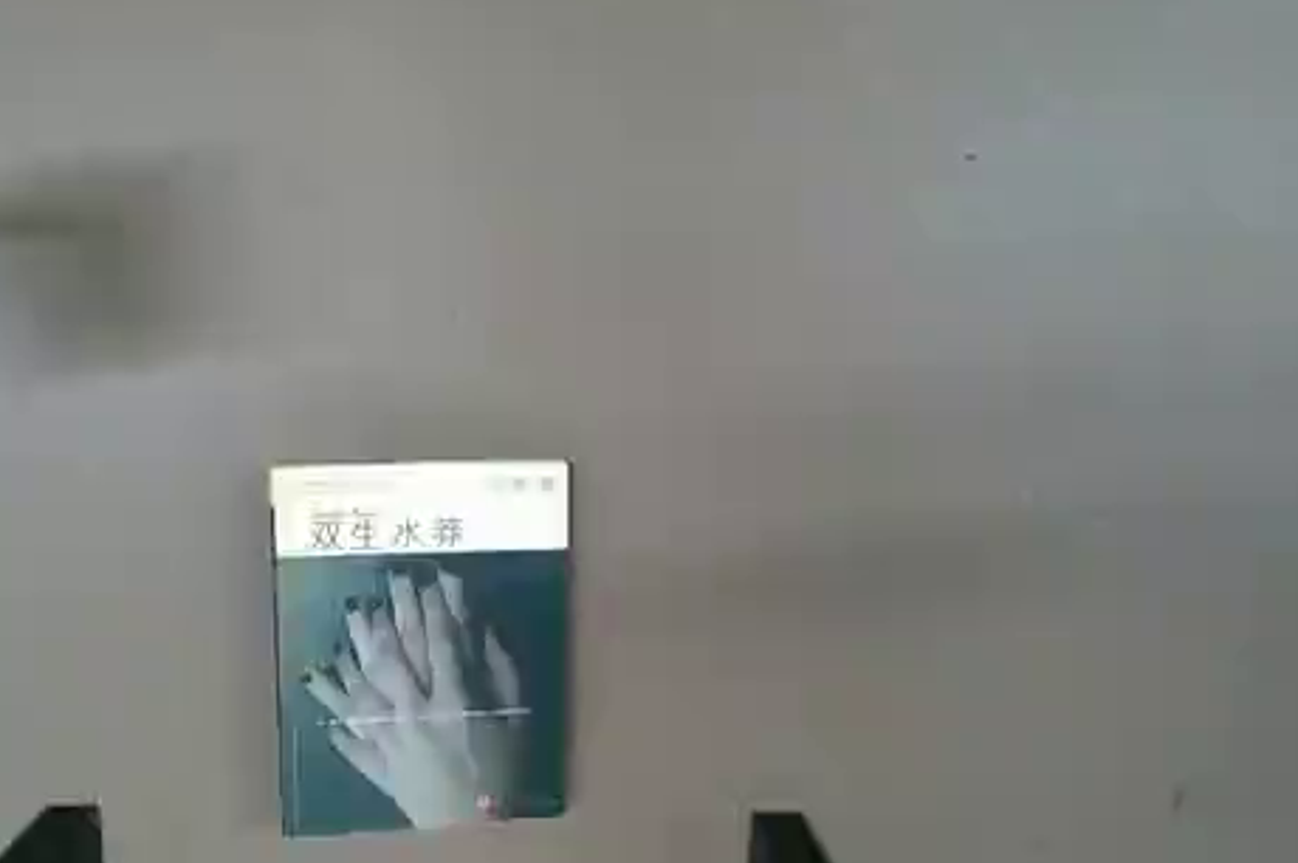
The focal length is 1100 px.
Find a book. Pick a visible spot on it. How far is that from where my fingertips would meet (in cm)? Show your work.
Where the fingertips would meet: at (432, 827), depth ≈ 15.6 cm
Book: at (419, 571), depth ≈ 61.5 cm
Ahead = object depth - fingertip depth = 61.5 - 15.6 = 45.9 cm
Right of the fingertips ≈ -3.2 cm
Down from the fingertips ≈ 0.5 cm
Total distance = √(ahead² + right² + down²) = √(45.9² + (-3.2)² + 0.5²) = 46.0 cm
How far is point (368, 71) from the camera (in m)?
0.603
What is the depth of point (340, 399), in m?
0.628
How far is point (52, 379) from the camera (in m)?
0.628
